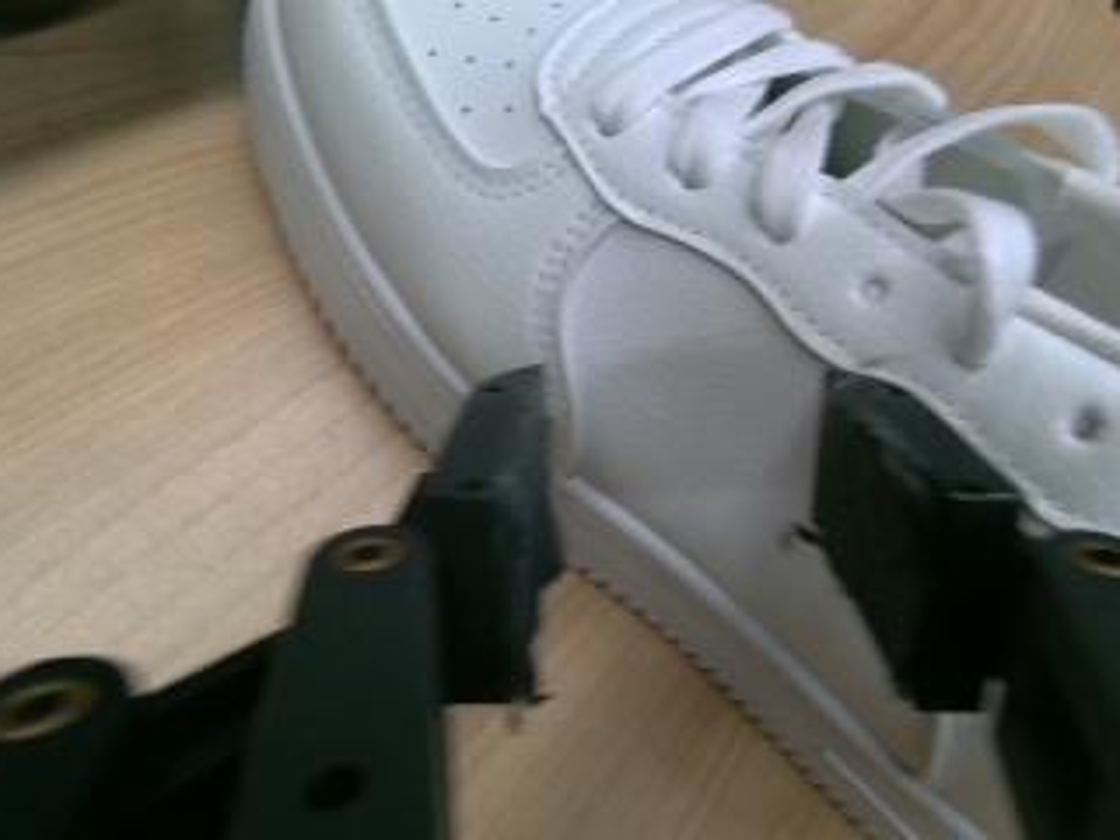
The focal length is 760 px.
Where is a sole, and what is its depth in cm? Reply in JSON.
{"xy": [621, 554], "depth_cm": 14.4}
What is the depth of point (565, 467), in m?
0.133
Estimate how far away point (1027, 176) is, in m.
0.120
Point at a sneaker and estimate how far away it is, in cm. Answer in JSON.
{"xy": [610, 190], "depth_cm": 12.0}
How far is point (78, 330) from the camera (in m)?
0.144
